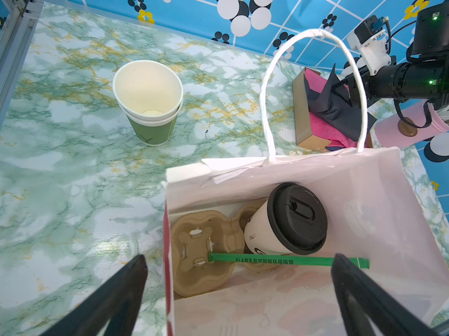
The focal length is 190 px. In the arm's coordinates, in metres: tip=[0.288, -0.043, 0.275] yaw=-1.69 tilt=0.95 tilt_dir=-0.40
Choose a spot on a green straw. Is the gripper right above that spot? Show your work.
Green straw: pixel (214, 257)
Where the gripper would land: (180, 254)
Gap right in the picture ≈ 0.055 m
Gap up in the picture ≈ -0.004 m
Picture right, in the arm's axes = (cos(yaw), sin(yaw)) = (cos(-1.69), sin(-1.69)) = (-0.119, -0.993)
Picture up, in the arm's axes = (-sin(yaw), cos(yaw)) = (0.993, -0.119)
Move = gap right * picture right + gap up * picture up = 0.055 * (-0.119, -0.993) + (-0.004) * (0.993, -0.119) = (-0.011, -0.054) m
New position = tip + move = (0.288, -0.043) + (-0.011, -0.054) = (0.277, -0.097) m
Distance to move = sqrt((-0.011)^2 + (-0.054)^2) = 0.055 m
Lined up (within 0.02 m)? 0.055 >= 0.02, so no
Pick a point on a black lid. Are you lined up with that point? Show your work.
Black lid: pixel (296, 212)
Where the gripper would land: (180, 254)
Gap right in the picture ≈ 0.121 m
Gap up in the picture ≈ 0.046 m
Picture right, in the arm's axes = (cos(yaw), sin(yaw)) = (cos(-1.69), sin(-1.69)) = (-0.119, -0.993)
Picture up, in the arm's axes = (-sin(yaw), cos(yaw)) = (0.993, -0.119)
Move = gap right * picture right + gap up * picture up = 0.121 * (-0.119, -0.993) + 0.046 * (0.993, -0.119) = (0.031, -0.126) m
New position = tip + move = (0.288, -0.043) + (0.031, -0.126) = (0.319, -0.169) m
Distance to move = sqrt(0.031^2 + (-0.126)^2) = 0.130 m
Lined up (within 0.02 m)? 0.130 >= 0.02, so no
